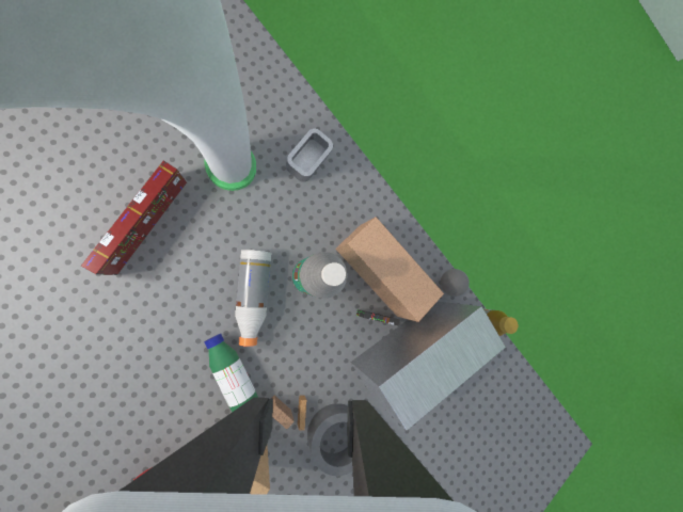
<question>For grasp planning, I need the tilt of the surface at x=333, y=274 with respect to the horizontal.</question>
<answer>0°</answer>
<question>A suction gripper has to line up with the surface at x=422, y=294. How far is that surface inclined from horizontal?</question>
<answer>0°</answer>
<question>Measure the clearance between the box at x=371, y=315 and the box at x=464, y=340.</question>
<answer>19 mm</answer>
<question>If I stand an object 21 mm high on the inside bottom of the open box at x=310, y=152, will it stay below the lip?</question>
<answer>yes</answer>
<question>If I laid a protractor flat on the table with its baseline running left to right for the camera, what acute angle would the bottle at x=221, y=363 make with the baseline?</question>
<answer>64°</answer>
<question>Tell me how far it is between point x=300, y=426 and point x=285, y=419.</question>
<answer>47 mm</answer>
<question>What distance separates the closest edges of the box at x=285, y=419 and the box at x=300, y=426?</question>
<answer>13 mm</answer>
